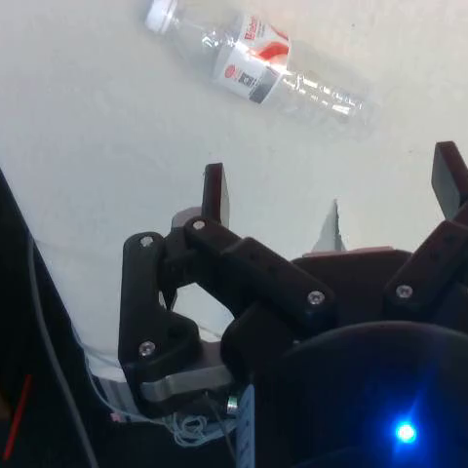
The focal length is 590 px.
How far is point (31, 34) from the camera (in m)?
0.554
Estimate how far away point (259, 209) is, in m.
0.704
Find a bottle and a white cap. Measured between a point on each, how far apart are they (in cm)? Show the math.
Bottle: pixel (243, 54), depth ~ 50.0 cm
White cap: pixel (163, 15), depth ~ 54.1 cm
Offset across the image ~ 8.7 cm
Depth offset = 54.1 - 50.0 = 4.1 cm
Total distance = sqrt(offset across the image**2 + depth offset**2) = sqrt(8.7**2 + 4.1**2) = 9.6 cm
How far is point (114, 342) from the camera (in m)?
0.897
